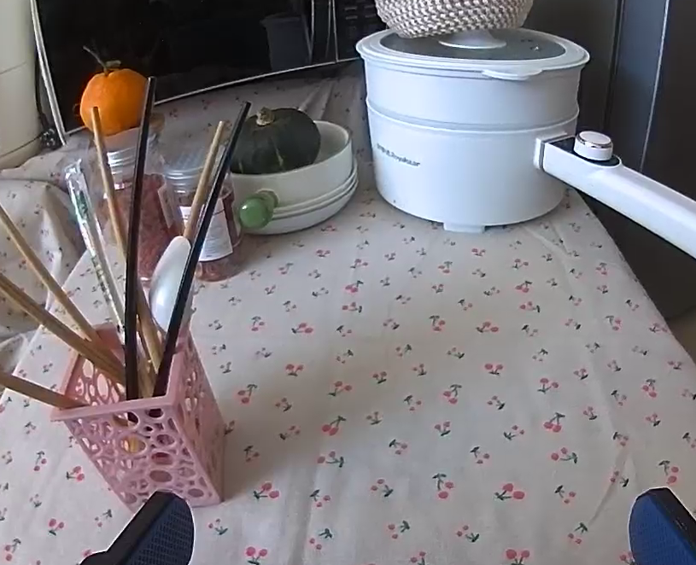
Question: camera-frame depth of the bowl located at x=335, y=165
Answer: 20 inches

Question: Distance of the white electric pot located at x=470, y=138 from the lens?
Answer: 18 inches

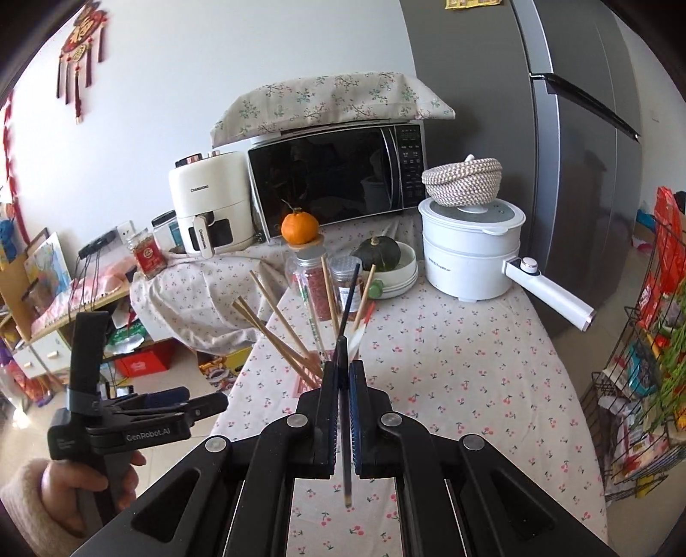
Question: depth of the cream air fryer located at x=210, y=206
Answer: 24 inches

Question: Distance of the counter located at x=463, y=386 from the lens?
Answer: 14 inches

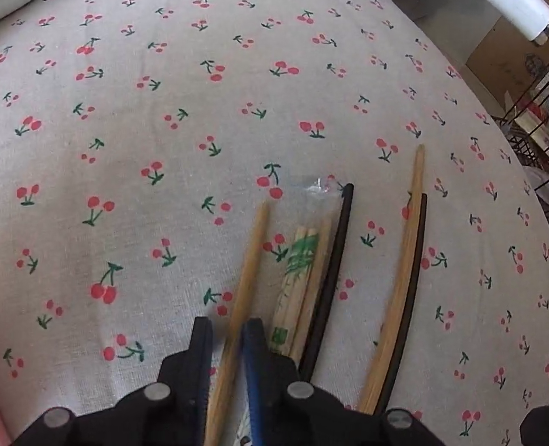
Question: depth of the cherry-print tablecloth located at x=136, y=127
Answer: 6 inches

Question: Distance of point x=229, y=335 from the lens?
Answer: 5 inches

